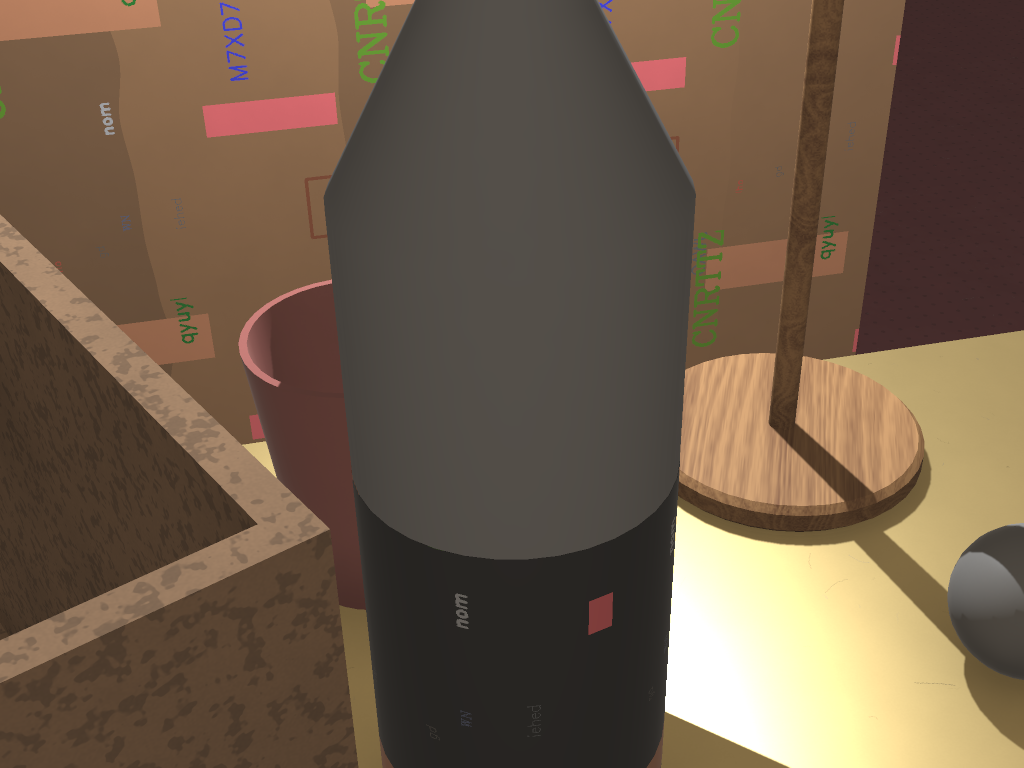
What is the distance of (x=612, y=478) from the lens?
1.061ft

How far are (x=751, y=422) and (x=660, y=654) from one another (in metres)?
0.26

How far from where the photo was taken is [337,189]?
1.018 ft

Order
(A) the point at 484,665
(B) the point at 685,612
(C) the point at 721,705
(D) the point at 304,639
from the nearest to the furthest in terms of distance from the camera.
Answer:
(D) the point at 304,639 → (A) the point at 484,665 → (C) the point at 721,705 → (B) the point at 685,612

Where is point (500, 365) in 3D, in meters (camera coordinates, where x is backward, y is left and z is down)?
(-0.298, 0.003, -0.004)

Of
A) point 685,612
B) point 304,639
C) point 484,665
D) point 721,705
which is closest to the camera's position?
point 304,639

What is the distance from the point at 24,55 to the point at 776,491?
1.893 ft

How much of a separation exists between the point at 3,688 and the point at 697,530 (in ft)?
1.32

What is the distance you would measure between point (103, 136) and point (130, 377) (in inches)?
26.80

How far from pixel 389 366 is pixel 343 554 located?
22.6 centimetres

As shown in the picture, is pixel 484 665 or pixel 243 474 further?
pixel 484 665

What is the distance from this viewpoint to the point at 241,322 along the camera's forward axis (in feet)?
3.31

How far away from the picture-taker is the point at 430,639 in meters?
0.35

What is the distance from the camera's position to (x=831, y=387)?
0.64 m

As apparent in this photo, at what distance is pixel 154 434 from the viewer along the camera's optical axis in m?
0.27

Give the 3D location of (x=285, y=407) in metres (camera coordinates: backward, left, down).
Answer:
(-0.480, 0.080, 0.008)

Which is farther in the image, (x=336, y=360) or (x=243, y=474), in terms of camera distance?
(x=336, y=360)

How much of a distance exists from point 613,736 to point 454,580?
2.95 inches

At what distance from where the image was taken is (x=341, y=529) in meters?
0.51

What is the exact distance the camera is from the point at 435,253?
28.8cm

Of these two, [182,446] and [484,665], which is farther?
[484,665]

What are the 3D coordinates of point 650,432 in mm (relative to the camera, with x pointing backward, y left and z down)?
(-326, -33, 12)

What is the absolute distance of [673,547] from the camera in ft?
1.21
